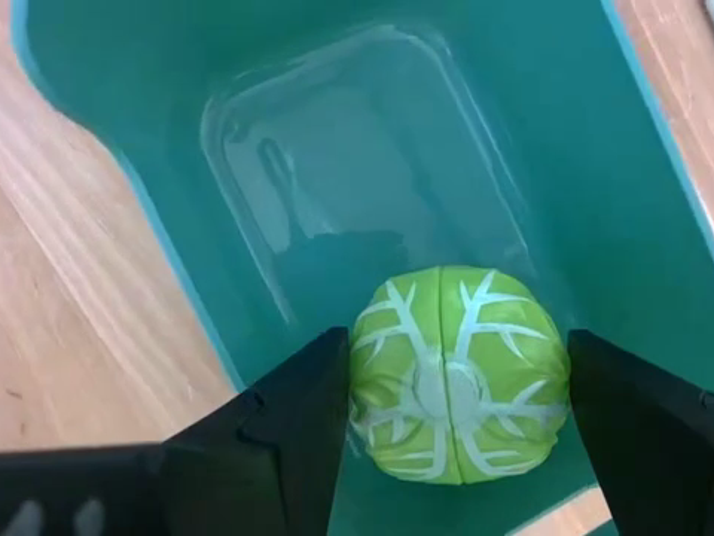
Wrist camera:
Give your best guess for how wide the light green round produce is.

~0.041 m.

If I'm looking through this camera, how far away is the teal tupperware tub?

~0.140 m.

